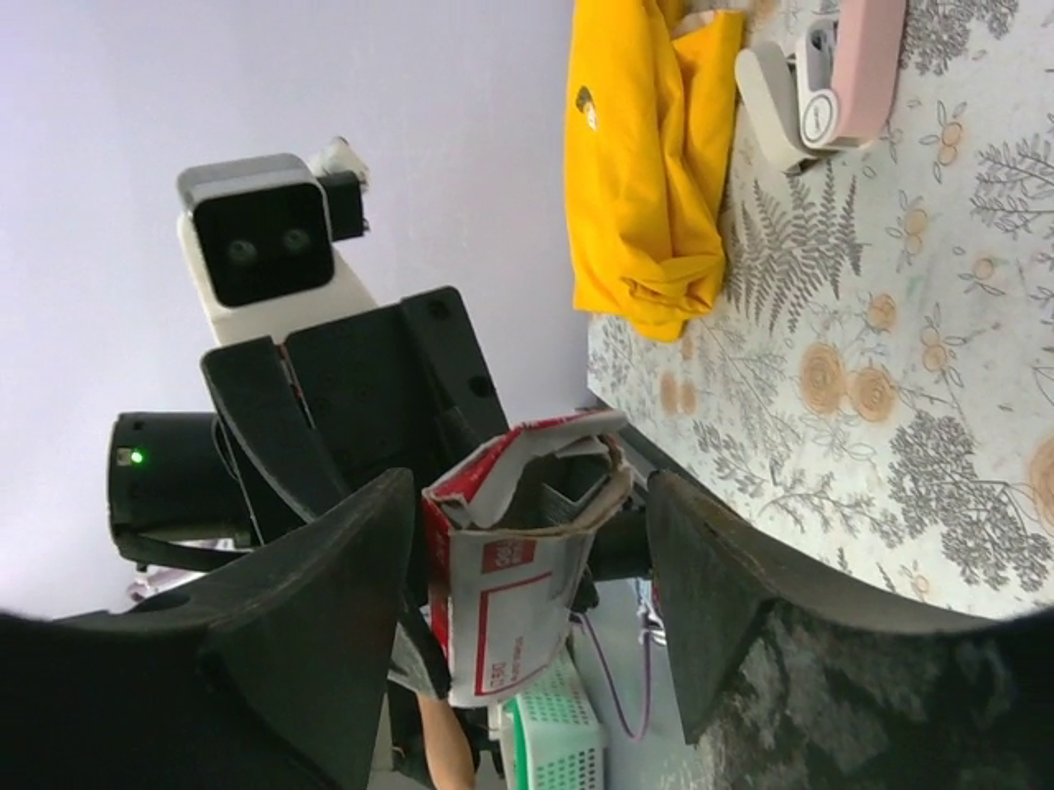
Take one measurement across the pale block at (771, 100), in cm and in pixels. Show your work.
True size ≈ 6.5 cm
Edges: (753, 44), (794, 169)
Size in the image = √((794 − 753)² + (169 − 44)²) = 132 px
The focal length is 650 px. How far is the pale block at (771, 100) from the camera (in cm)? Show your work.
Depth = focal length × true size ÷ size in the image = 650 × 6.5 ÷ 132 = 32.0 cm
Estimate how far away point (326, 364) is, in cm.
21.5
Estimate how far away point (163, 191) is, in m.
0.720
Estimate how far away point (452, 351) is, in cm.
21.4
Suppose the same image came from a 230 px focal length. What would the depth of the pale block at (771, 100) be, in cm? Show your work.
Depth = focal length × true size ÷ size in the image = 230 × 6.5 ÷ 132 = 11.3 cm
